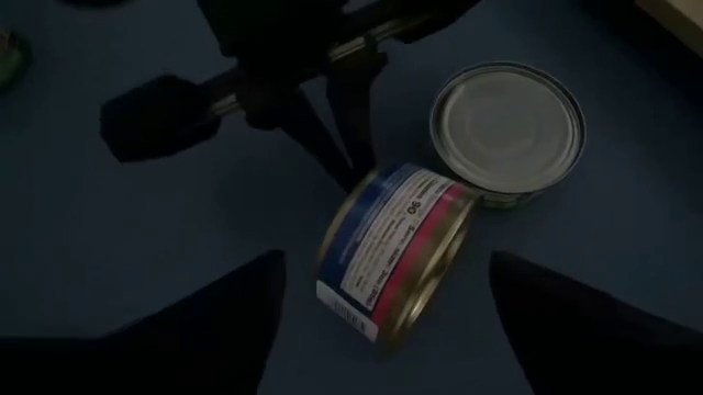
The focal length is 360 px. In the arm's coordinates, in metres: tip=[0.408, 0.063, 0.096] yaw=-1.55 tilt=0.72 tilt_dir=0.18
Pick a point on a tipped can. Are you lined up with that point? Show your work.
Tipped can: at (392, 252)
Spot straight below the gripper: (391, 274)
Offset right in the image ≈ 0.000 m
Offset up in the image ≈ 0.008 m
Image right, in the arm's axes = (cos(yaw), sin(yaw)) = (cos(-1.55), sin(-1.55)) = (0.021, -1.000)
Image up, in the arm's axes = (-sin(yaw), cos(yaw)) = (1.000, 0.021)
Move = offset right * image right + offset up * image up = 0.000 * (0.021, -1.000) + 0.008 * (1.000, 0.021) = (0.008, 0.000) m
Target = tip + move = (0.408, 0.063) + (0.008, 0.000) = (0.416, 0.063) m
Distance to move = sqrt(0.008^2 + 0.000^2) = 0.008 m
Lined up (within 0.02 m)? 0.008 < 0.02, so yes
